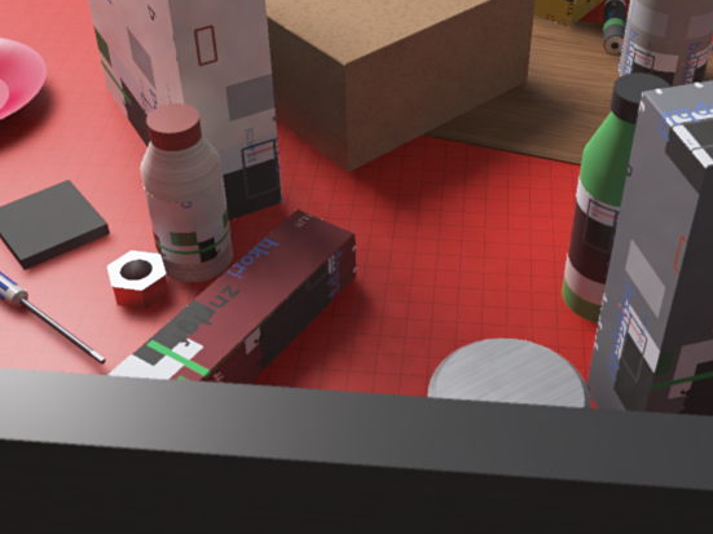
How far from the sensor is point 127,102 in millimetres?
774

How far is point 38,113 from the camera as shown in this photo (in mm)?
803

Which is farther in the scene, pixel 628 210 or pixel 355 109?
pixel 355 109

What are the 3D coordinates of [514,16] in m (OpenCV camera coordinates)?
(0.117, -0.186, 0.766)

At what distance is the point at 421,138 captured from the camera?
0.769 metres

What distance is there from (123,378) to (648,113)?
29.2 cm

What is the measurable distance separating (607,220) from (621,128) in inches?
2.14

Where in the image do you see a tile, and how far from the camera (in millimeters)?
(47, 224), 690 millimeters

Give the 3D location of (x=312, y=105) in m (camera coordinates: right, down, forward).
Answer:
(-0.031, -0.114, 0.733)

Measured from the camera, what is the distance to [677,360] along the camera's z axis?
19.37 inches

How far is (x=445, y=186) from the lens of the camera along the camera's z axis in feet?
2.381

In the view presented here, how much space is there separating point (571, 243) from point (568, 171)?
138 mm

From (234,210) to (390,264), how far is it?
0.372 feet

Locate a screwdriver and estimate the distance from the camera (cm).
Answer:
(12, 292), 63.7 cm

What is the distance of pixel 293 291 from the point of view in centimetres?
59.7

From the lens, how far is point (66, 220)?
692 millimetres

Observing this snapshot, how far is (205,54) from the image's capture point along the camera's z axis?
616mm
